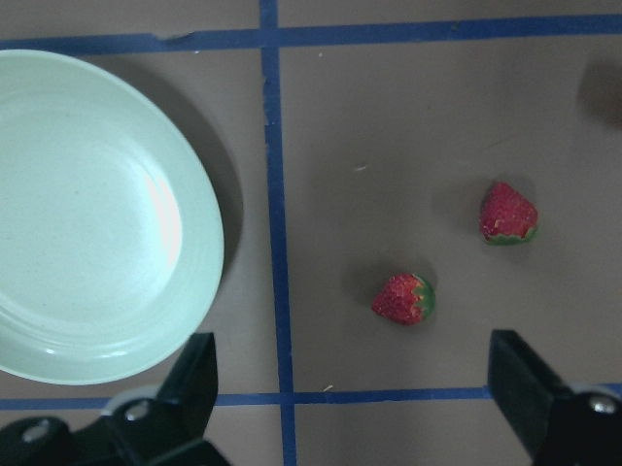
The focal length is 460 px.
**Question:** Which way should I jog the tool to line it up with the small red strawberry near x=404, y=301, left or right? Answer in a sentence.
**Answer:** Horizontally, the small red strawberry near x=404, y=301 is offset from the gripper to the right.

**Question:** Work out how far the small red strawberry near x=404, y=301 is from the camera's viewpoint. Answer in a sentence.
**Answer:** Measured from the camera, the small red strawberry near x=404, y=301 is 0.267 meters away.

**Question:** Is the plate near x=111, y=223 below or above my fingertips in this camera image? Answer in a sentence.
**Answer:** The plate near x=111, y=223 appears above the fingertips in the camera image.

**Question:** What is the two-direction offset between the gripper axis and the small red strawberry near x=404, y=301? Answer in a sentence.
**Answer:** Aligning the claw with the small red strawberry near x=404, y=301 in the gripper frame takes 0.037 meters right and 0.025 meters down.

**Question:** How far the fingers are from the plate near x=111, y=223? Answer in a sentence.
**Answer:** From the fingertips, the distance to the plate near x=111, y=223 comes to 0.185 meters.

